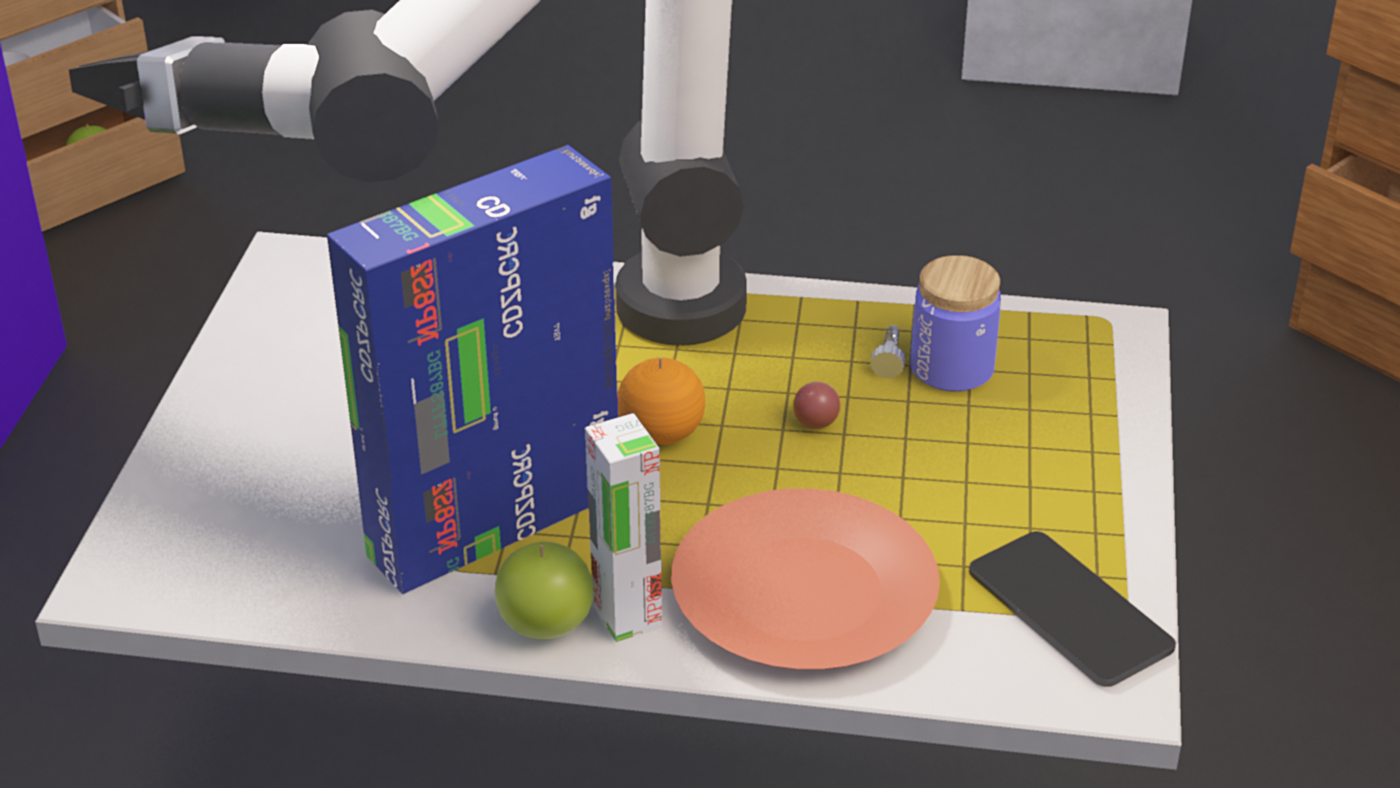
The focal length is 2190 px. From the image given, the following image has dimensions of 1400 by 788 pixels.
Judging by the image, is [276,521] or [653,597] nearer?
[653,597]

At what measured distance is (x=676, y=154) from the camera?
72.35 inches

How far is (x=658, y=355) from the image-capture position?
1.920 meters

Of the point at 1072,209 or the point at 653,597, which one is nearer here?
the point at 653,597

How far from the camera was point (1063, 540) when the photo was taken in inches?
67.90

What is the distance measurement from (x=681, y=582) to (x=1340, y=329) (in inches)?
66.95

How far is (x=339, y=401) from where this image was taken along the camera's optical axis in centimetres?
187.1

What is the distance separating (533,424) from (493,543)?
107mm

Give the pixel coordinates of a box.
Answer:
(476,360)

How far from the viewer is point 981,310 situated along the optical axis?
183.0 cm

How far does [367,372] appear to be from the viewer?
156.1 cm

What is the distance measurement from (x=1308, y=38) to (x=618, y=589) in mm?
2625

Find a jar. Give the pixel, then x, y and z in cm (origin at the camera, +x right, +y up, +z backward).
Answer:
(956, 323), at (21.4, 5.9, -182.8)

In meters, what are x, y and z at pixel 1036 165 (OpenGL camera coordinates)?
(0.539, 0.366, -3.511)

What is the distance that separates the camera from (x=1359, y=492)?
2.863 m

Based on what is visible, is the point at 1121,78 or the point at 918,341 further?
the point at 1121,78

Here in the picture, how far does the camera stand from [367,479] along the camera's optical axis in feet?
5.392

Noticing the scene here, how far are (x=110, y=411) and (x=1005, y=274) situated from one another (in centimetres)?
130.6

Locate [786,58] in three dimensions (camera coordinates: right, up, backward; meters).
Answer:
(0.150, 0.581, -3.792)
